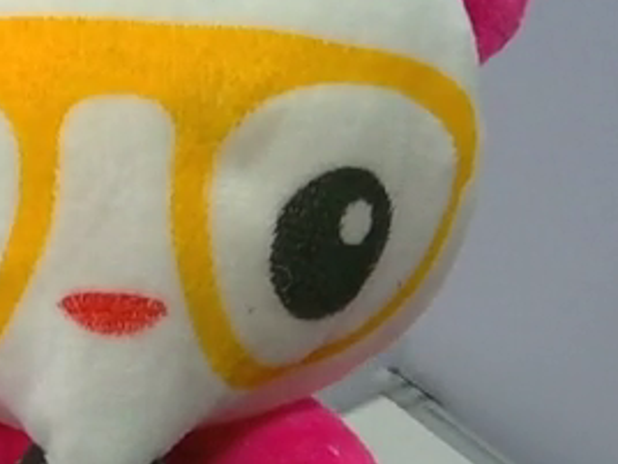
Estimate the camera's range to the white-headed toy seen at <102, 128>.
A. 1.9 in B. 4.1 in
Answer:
B.
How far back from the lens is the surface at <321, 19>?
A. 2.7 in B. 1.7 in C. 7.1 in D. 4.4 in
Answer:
D.
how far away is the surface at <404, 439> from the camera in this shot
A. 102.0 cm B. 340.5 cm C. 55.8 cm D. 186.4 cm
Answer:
A.
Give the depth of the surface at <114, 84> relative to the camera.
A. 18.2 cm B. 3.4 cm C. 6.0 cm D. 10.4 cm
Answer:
D.
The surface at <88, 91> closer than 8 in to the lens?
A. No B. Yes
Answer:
B.
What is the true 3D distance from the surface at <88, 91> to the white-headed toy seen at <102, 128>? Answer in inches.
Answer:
0.2 in
